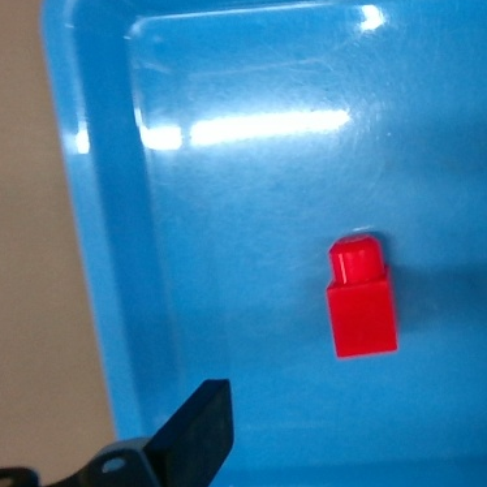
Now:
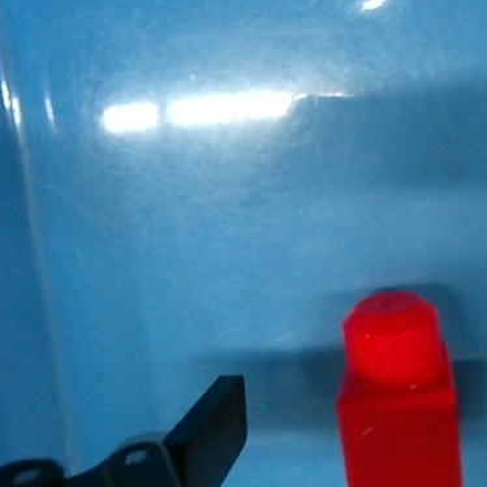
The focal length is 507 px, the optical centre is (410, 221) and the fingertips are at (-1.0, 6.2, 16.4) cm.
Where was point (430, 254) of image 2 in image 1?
[377, 214]
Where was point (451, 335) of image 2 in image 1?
[393, 260]
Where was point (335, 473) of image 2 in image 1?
[328, 347]
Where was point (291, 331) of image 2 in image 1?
[300, 261]
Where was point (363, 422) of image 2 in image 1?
[340, 299]
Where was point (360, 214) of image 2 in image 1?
[337, 192]
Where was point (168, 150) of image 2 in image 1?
[230, 161]
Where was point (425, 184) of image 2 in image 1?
[372, 174]
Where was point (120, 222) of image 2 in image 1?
[202, 202]
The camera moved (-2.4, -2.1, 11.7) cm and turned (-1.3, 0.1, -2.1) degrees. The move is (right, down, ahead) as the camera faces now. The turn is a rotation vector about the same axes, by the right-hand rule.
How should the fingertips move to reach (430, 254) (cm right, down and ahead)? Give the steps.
Match in image 1: (377, 214)
Lens distortion: small
With the camera's turn undone = (377, 214) rotated by (1.3, -0.1, 2.1) degrees = (377, 201)
Disparity in x = 377 − 430 = -53 px
Pixels from centre = 377 − 410 = -33 px
Depth = (focal length × move right − pixels from centre × move ahead) ÷ disparity = (507 × (-2.4) − (-33) × 11.7) ÷ (-53) = (-1216.8 − (-386.1)) ÷ (-53) = -830.7 ÷ (-53) = 15.7 cm
Right of the camera = (x − centre x) × depth ÷ focal length = (430 − 410) × 15.7 ÷ 507 = 0.6 cm
Down from the camera = (y − centre y) × depth ÷ focal length = (254 − 221) × 15.7 ÷ 507 = 1.0 cm
Offset = (right, down, depth) − fingertips = (0.6, 1.0, 15.7) − (-1.0, 6.2, 16.4) = (1.6, -5.2, -0.7) cm
Would closing now pinch that exact spot? no
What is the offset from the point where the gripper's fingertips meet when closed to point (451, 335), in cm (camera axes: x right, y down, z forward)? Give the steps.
Match in image 1: (393, 260)
Lens distortion: small
With the camera's turn undone = (393, 260) rotated by (1.3, -0.1, 2.1) degrees = (391, 248)
Disparity in y = 248 − 335 = -87 px
Pixels from centre = 248 − 221 = 27 px
Depth = (focal length × move down − pixels from centre × move ahead) ÷ disparity = (507 × (-2.1) − 27 × 11.7) ÷ (-87) = (-1064.7 − 315.9) ÷ (-87) = -1380.6 ÷ (-87) = 15.9 cm
Right of the camera = (x − centre x) × depth ÷ focal length = (451 − 410) × 15.9 ÷ 507 = 1.3 cm
Down from the camera = (y − centre y) × depth ÷ focal length = (335 − 221) × 15.9 ÷ 507 = 3.6 cm
Offset = (right, down, depth) − fingertips = (1.3, 3.6, 15.9) − (-1.0, 6.2, 16.4) = (2.3, -2.6, -0.5) cm
Would closing now pinch that exact spot? no
